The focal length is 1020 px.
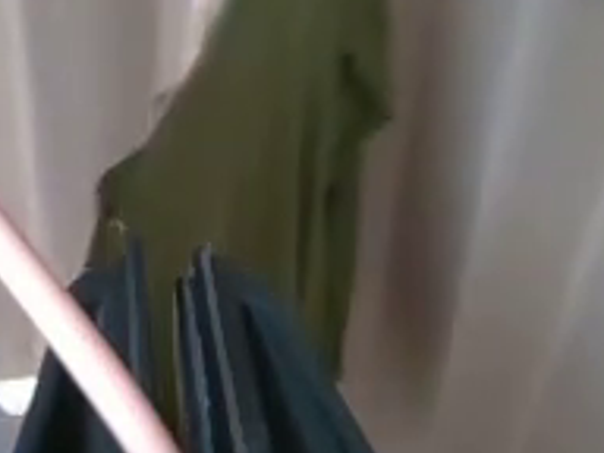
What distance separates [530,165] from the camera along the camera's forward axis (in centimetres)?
79.8

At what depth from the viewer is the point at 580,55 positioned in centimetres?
72.8

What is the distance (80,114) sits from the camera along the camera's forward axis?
2.823ft

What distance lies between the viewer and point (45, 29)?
0.80 m

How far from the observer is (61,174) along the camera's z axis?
925mm

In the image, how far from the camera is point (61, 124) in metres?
0.87

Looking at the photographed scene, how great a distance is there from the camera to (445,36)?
73.8 cm

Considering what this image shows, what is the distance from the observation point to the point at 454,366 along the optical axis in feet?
3.19

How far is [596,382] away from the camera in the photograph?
3.099 ft

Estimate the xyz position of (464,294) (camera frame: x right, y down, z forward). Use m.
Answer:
(0.132, 0.059, 0.907)
